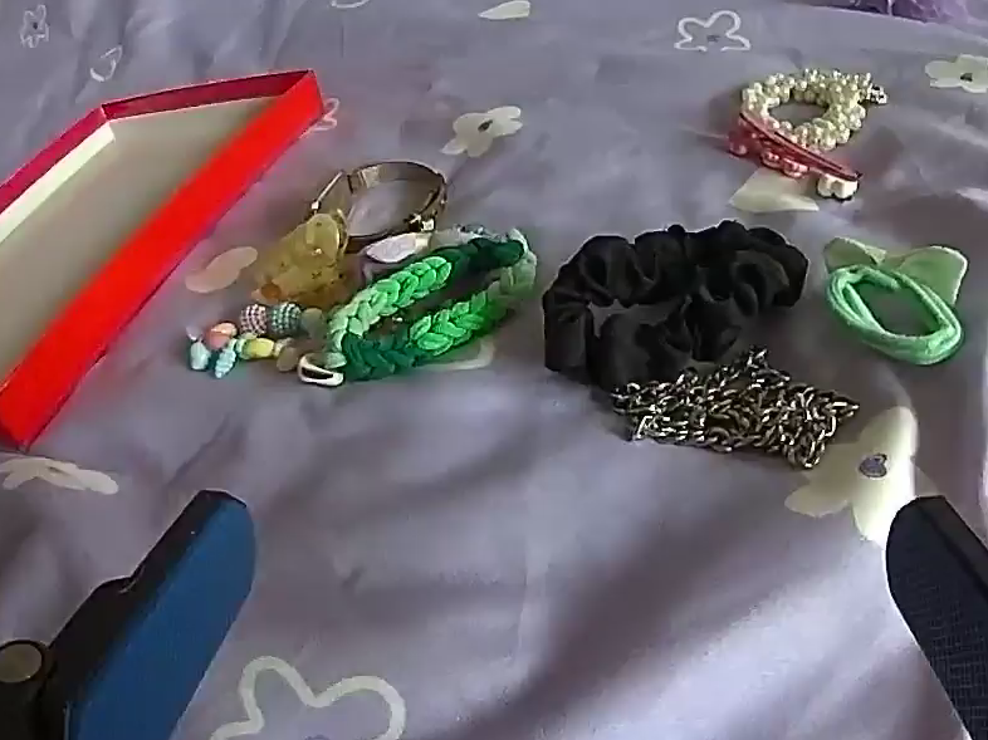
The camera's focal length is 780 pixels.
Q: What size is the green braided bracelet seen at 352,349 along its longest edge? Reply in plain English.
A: It measures roughly 9 centimetres.
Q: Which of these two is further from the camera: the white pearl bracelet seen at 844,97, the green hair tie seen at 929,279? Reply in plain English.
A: I'd go with the white pearl bracelet.
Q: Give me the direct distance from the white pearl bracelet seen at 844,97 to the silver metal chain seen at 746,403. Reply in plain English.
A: About 19 centimetres.
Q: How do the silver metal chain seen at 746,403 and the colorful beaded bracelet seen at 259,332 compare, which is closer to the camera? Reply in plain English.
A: The silver metal chain is closer.
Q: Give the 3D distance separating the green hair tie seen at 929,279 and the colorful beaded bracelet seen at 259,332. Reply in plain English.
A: I get 23 centimetres.
